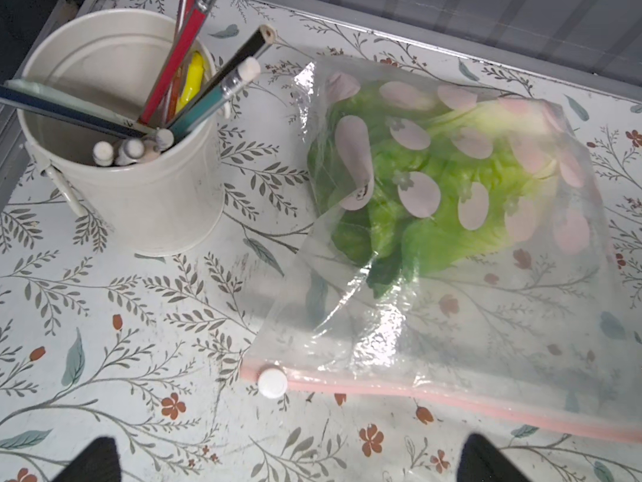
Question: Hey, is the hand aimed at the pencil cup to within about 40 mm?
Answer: no

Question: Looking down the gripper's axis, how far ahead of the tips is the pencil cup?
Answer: ~137 mm

